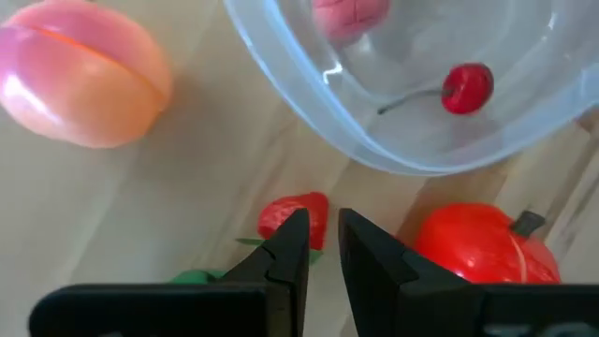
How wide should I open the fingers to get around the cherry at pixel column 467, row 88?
roughly 2.3cm
